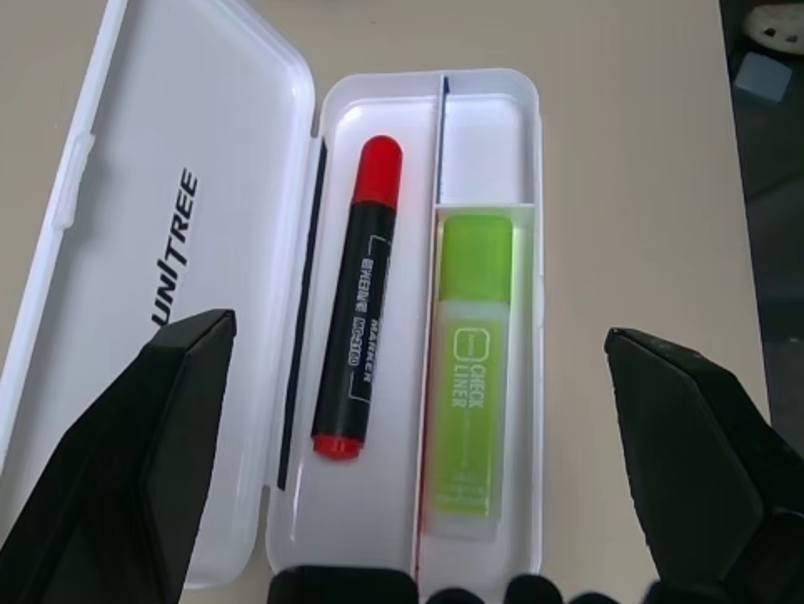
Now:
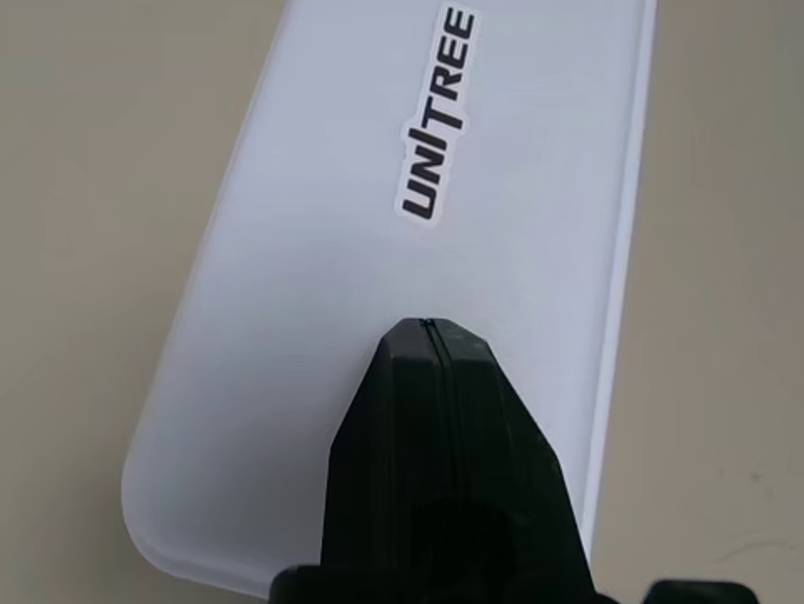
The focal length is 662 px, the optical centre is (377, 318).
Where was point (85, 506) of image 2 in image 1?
[246, 575]
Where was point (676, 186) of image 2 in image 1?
[591, 287]
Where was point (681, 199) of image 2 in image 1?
[596, 296]
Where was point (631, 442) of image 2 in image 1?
[583, 474]
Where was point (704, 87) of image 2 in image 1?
[602, 208]
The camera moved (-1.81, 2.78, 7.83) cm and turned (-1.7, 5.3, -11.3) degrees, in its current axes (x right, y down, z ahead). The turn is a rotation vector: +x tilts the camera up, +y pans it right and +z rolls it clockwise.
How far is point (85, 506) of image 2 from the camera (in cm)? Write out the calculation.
Same point in image 1: (246, 575)
Lens distortion: small
With the camera's turn undone = (246, 575) rotated by (1.7, -5.3, 11.3) degrees = (136, 522)
Disparity in x = 136 - 85 = 51 px
Pixels from centre = 136 - 377 = -241 px
Depth = (focal length · move right - pixels from centre · move ahead) / disparity = (662 · (-1.81) - (-241) · 7.83) / 51 = (-1198.22 - (-1887.03)) / 51 = 688.81 / 51 = 13.5 cm
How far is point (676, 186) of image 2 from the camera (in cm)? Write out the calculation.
Same point in image 1: (591, 287)
Lens distortion: small
With the camera's turn undone = (591, 287) rotated by (1.7, -5.3, 11.3) degrees = (529, 304)
Disparity in x = 529 - 676 = -147 px
Pixels from centre = 529 - 377 = 152 px
Depth = (focal length · move right - pixels from centre · move ahead) / disparity = (662 · (-1.81) - 152 · 7.83) / (-147) = (-1198.22 - 1190.16) / (-147) = -2388.38 / (-147) = 16.2 cm
